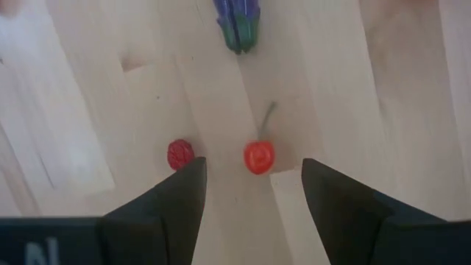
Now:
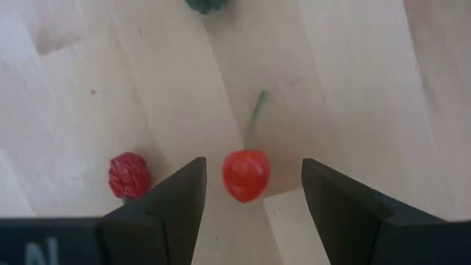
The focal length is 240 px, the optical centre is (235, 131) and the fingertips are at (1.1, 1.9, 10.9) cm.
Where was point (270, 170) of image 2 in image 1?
[275, 155]
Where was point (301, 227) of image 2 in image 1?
[296, 198]
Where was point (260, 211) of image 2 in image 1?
[267, 182]
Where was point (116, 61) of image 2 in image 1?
[175, 78]
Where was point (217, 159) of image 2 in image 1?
[240, 145]
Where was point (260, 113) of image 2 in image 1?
[270, 116]
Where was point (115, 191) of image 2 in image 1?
[171, 164]
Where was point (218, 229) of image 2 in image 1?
[235, 193]
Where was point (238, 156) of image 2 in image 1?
[254, 145]
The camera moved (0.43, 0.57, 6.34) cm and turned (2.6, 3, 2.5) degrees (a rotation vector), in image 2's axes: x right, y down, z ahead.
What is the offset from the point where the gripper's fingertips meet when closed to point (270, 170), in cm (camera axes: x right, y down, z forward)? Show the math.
Match in image 1: (275, 155)
Lens distortion: small
Without the rotation = (275, 155) rotated by (-2.6, -3, -2.5) degrees = (264, 164)
Parallax in x = 264 − 270 = -6 px, too small to triangulate
Depth ≈ 12.8 cm
Right of the camera = (x − centre x) × depth ÷ focal length = (270 − 235) × 12.8 ÷ 240 = 1.9 cm
Down from the camera = (y − centre y) × depth ÷ focal length = (170 − 131) × 12.8 ÷ 240 = 2.1 cm
Offset = (right, down, depth) − fingertips = (1.9, 2.1, 12.8) − (1.1, 1.9, 10.9) = (0.8, 0.2, 1.9) cm
Would the fingertips close on that exact spot? no
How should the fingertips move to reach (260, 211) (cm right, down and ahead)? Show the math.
Match in image 1: (267, 182)
Lens distortion: small, but the parallax is too slight for a reliable depth
Depth ≈ 13.1 cm
Right of the camera = (x − centre x) × depth ÷ focal length = (260 − 235) × 13.1 ÷ 240 = 1.4 cm
Down from the camera = (y − centre y) × depth ÷ focal length = (211 − 131) × 13.1 ÷ 240 = 4.4 cm
Offset = (right, down, depth) − fingertips = (1.4, 4.4, 13.1) − (1.1, 1.9, 10.9) = (0.3, 2.5, 2.2) cm
Would the fingertips close on that exact spot? no
